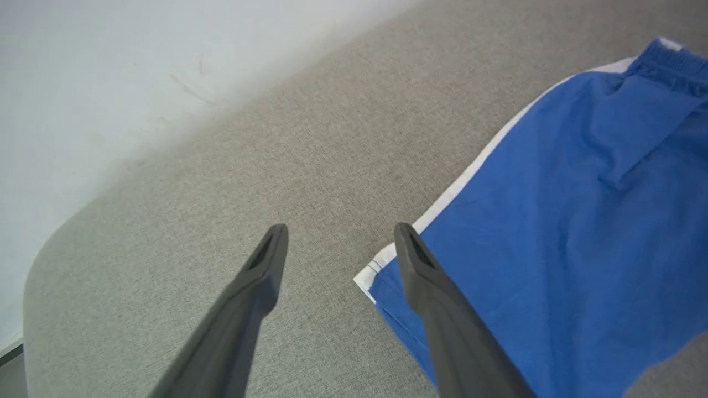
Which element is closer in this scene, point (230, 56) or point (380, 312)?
point (380, 312)

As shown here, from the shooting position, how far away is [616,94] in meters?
0.195

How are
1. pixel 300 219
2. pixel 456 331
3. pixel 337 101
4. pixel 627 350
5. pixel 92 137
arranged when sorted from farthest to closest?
pixel 92 137
pixel 337 101
pixel 300 219
pixel 627 350
pixel 456 331

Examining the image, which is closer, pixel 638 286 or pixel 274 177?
pixel 638 286

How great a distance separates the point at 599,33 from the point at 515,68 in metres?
0.094

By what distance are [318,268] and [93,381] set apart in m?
0.220

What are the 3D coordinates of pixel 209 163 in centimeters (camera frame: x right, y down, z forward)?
(-15.5, -3.1, 29.4)

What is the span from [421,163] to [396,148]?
27 millimetres

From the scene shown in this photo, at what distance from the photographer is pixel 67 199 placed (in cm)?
43.4

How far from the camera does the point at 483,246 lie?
0.186m

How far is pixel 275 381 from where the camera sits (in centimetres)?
19.2

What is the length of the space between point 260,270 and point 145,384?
0.230 metres

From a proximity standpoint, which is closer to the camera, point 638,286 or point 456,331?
point 456,331

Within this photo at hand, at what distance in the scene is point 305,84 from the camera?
318 mm

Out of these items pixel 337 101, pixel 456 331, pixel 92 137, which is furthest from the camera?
pixel 92 137

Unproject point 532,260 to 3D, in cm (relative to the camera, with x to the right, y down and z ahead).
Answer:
(11.4, 4.3, 17.0)

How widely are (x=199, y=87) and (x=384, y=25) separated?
27.5 cm

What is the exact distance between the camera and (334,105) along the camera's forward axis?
286mm

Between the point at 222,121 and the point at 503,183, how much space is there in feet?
0.999

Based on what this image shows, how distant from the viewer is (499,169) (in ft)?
0.663

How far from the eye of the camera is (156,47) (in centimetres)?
32.3

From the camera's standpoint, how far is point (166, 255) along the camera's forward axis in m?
0.252

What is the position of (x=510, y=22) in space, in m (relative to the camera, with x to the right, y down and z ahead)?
(0.168, -0.181, 0.284)
